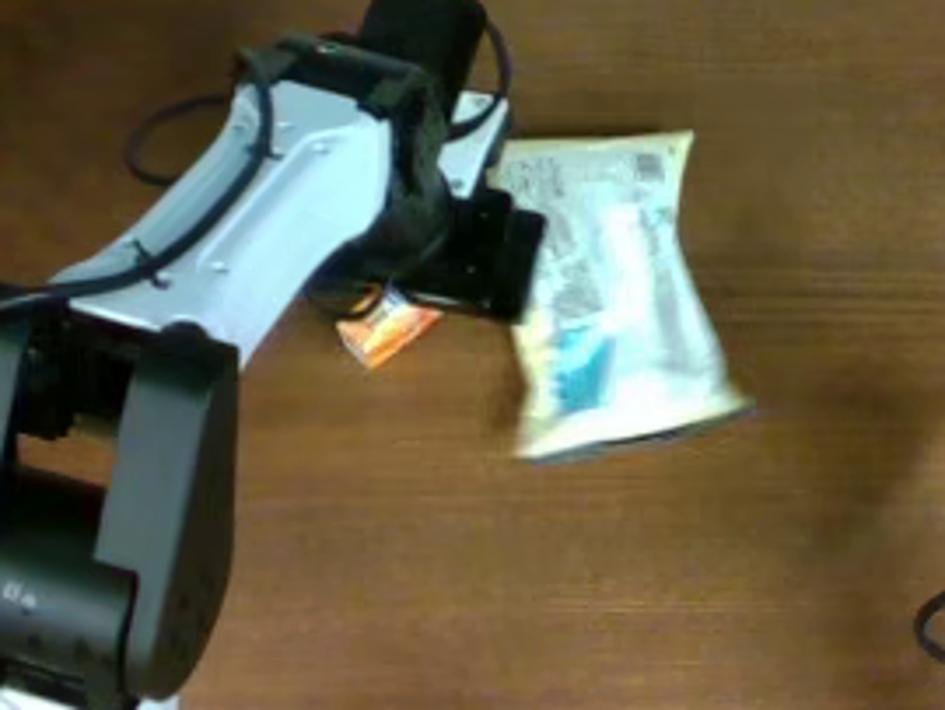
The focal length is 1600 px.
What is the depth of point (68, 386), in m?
0.533
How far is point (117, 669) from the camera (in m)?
0.505
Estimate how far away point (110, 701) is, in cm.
51.7
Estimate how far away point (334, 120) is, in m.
0.638
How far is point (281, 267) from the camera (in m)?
0.594
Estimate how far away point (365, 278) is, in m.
0.845
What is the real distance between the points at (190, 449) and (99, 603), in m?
0.059
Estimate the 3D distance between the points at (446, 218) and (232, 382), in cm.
31.4
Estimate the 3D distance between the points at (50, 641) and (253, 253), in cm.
14.5
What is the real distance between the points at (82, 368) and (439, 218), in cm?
29.6
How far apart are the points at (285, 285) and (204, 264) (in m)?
0.065
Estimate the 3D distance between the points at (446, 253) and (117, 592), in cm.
35.6
